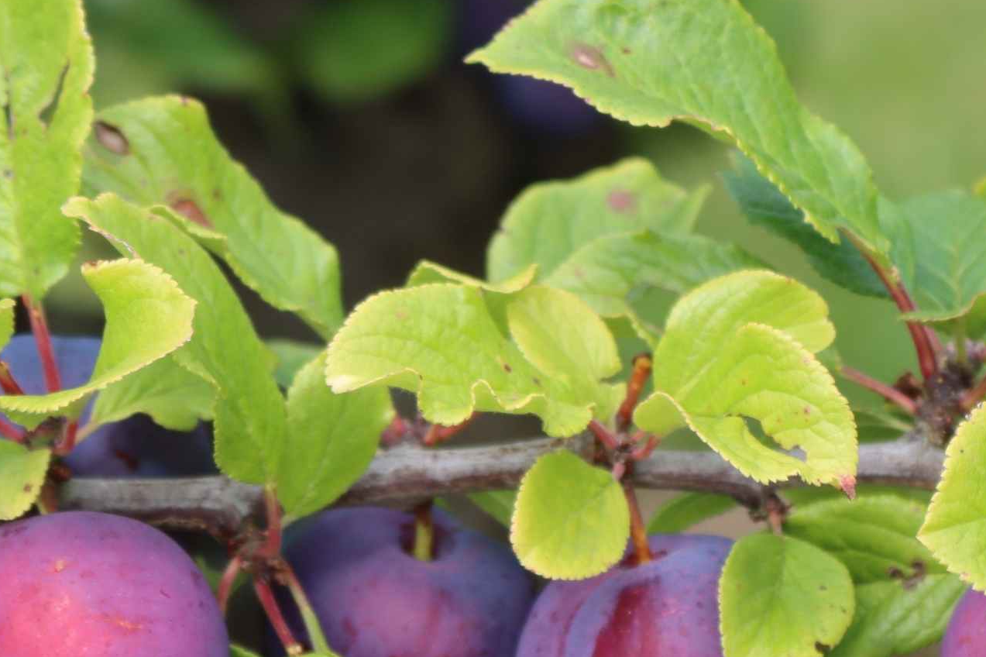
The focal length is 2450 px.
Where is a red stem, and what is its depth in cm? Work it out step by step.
Location: (905, 305)
Edges: (855, 240), (936, 375)
Apparent span = √((936 − 855)² + (375 − 240)²) = 157 px
Physical span ≈ 2.1 cm
Depth = focal length × physical span / apparent span = 2450 × 2.1 / 157 = 32.8 cm
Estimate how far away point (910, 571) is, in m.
0.324
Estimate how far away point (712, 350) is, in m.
0.304
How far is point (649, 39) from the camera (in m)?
0.319
